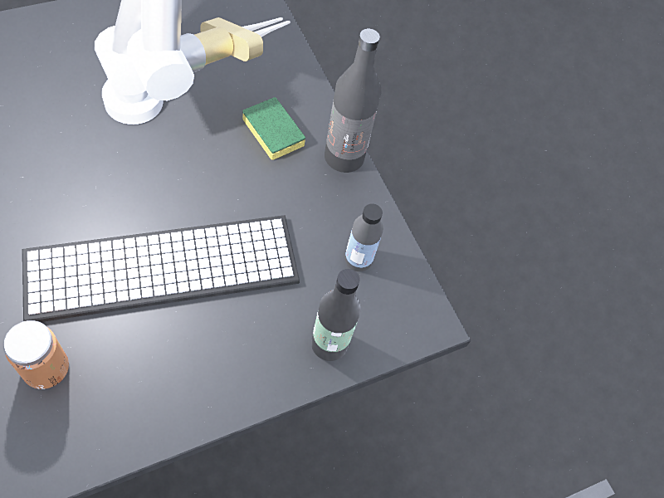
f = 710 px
the sponge at column 273, row 128 camera range (metres) ... 1.306
depth reading for the jar at column 36, row 354 (metres) ... 0.965
the bottle at column 364, row 238 depth value (metres) ... 1.115
point column 283, row 388 vs point column 389, row 463 nearer ... point column 283, row 388
the keyboard at column 156, row 268 camera depth (metres) ... 1.151
far object point column 513, row 233 vs point column 65, row 241 ... point column 513, row 233
distance from camera to point column 320, row 280 (metres) ... 1.193
